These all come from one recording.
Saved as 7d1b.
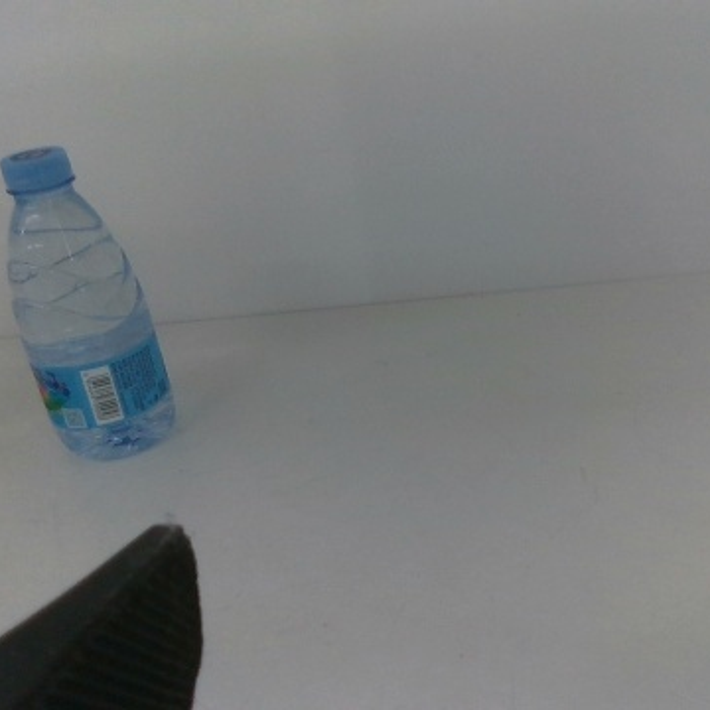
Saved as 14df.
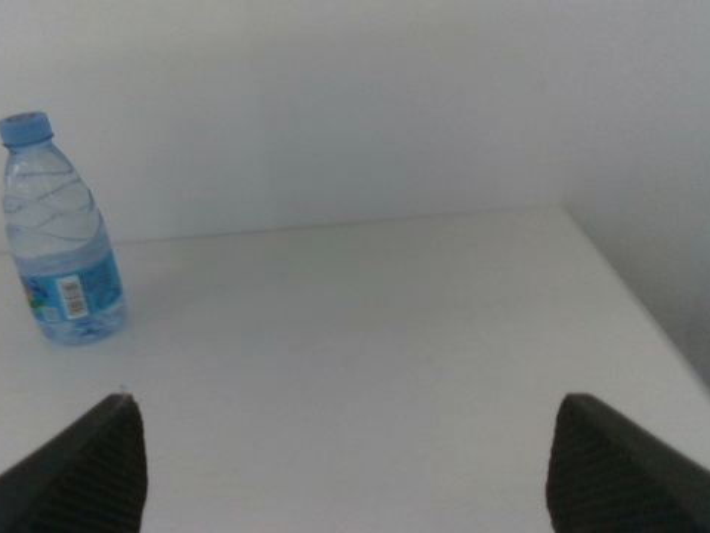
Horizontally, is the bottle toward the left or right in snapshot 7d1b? left
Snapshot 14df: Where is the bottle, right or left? left
